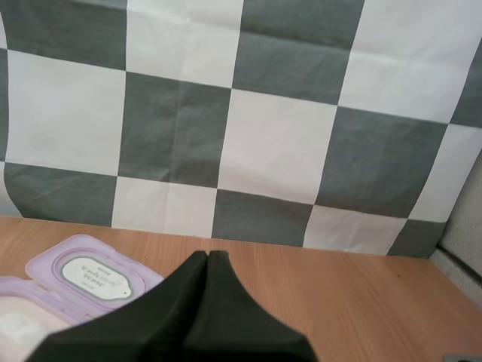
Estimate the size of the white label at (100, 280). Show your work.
Physical span ≈ 6.6 cm
Edges: (66, 263), (130, 295)
Span in the image = √((130 - 66)² + (295 - 263)²) = 72 px
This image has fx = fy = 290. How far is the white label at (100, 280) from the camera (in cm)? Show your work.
Distance = focal length · physical span / span in the image = 290 · 6.6 / 72 = 26.6 cm
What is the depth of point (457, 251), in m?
0.472
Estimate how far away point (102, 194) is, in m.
0.443
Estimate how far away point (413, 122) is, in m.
0.425
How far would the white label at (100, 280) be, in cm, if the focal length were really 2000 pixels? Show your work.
Distance = focal length · physical span / span in the image = 2000 · 6.6 / 72 = 183.3 cm
